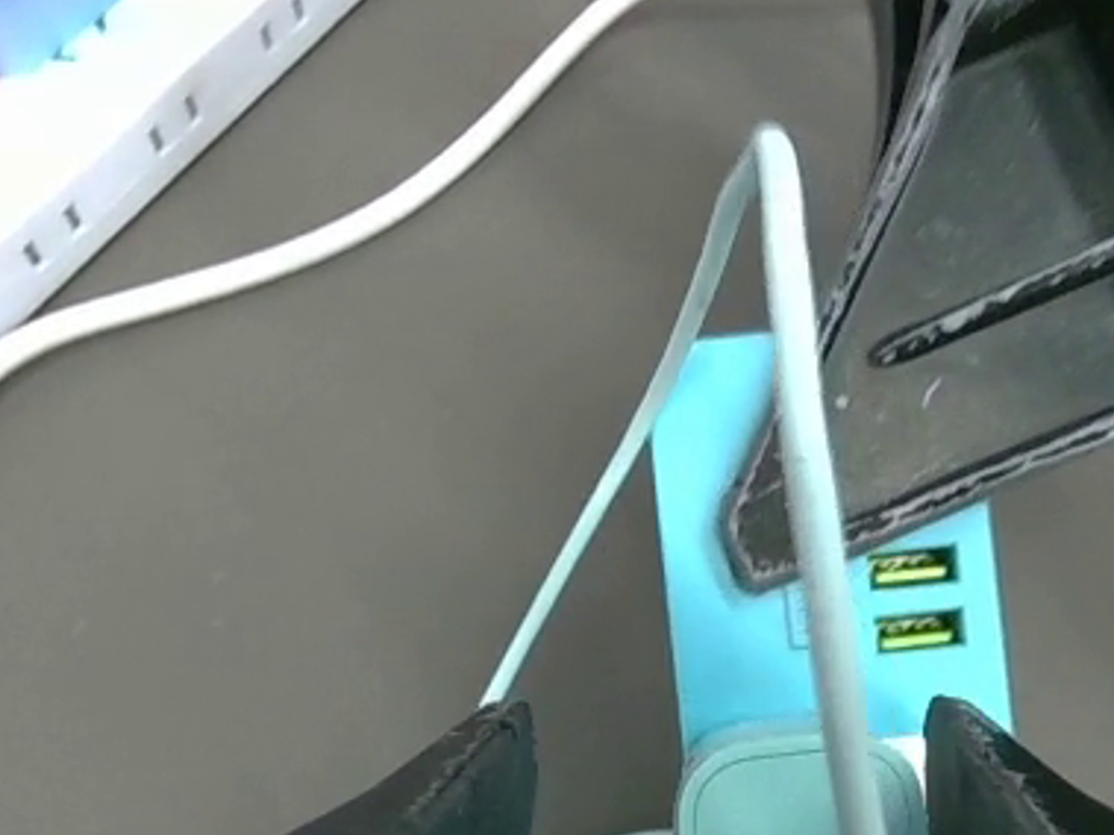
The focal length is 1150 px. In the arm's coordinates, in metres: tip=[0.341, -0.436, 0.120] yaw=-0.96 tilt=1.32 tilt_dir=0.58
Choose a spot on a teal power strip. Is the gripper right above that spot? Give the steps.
Teal power strip: at (927, 592)
Where the gripper would land: (724, 728)
Error right in the picture ≈ 0.029 m
Error up in the picture ≈ 0.022 m
Picture right, in the arm's axes = (cos(yaw), sin(yaw)) = (cos(-0.96), sin(-0.96)) = (0.574, -0.819)
Picture up, in the arm's axes = (-sin(yaw), cos(yaw)) = (0.819, 0.574)
Move = error right * picture right + error up * picture up = 0.029 * (0.574, -0.819) + 0.022 * (0.819, 0.574) = (0.035, -0.011) m
New position = tip + move = (0.341, -0.436) + (0.035, -0.011) = (0.376, -0.447) m
Distance to move = sqrt(0.035^2 + (-0.011)^2) = 0.037 m
Lined up (within 0.02 m)? 0.037 >= 0.02, so no
